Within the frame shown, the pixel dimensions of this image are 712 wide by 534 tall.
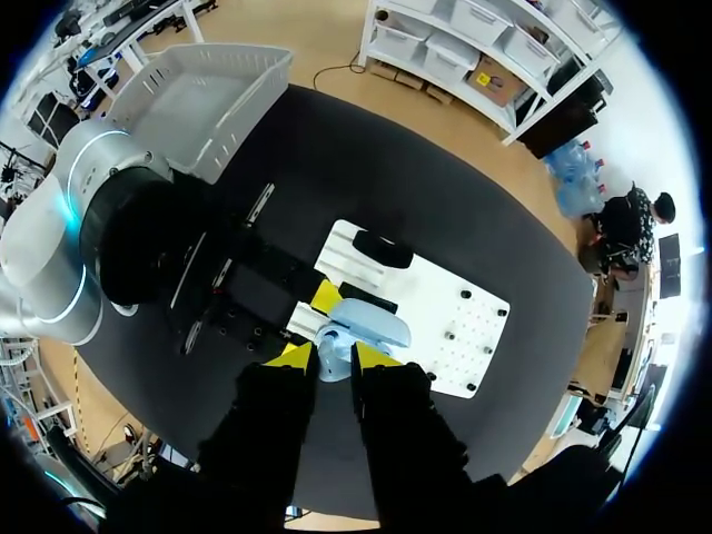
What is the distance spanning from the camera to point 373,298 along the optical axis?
0.26m

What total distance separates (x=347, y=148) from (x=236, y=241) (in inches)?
9.48

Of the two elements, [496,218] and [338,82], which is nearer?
[496,218]

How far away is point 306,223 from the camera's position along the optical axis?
0.29 meters

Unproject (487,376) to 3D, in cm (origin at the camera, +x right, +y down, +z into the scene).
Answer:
(23.1, 18.6, 28.7)

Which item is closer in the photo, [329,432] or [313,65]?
[329,432]

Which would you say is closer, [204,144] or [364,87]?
[204,144]

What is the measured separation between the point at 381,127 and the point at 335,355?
0.33m

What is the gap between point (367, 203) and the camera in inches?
11.87

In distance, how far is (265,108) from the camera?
0.29m

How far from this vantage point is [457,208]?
313 millimetres

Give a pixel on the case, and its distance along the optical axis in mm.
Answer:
(373,325), 118 mm

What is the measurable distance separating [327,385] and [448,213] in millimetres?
289

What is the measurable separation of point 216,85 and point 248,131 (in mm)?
177

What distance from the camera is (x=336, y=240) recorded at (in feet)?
0.93

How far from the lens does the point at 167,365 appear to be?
0.25 m

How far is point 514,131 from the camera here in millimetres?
1072

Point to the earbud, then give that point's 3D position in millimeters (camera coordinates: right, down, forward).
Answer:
[330, 363], at (-7, 60, 127)

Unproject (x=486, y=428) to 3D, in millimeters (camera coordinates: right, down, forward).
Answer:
(257, 302, 277)
